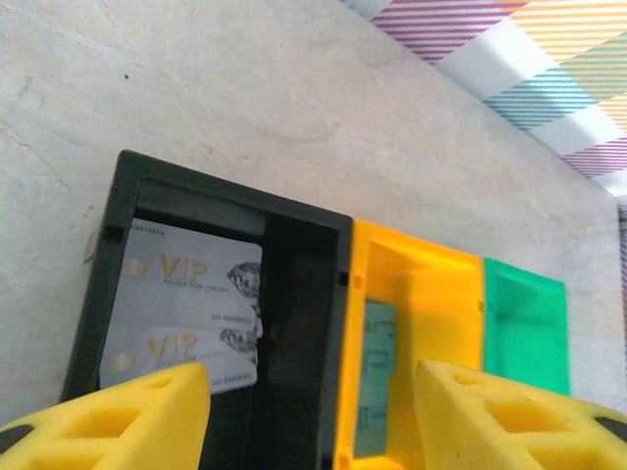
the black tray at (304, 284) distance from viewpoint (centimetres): 21.9
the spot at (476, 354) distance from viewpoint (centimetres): 25.6
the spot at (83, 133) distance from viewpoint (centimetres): 21.6
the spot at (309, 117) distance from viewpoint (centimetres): 30.5
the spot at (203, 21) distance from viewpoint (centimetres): 26.6
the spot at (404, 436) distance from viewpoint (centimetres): 28.4
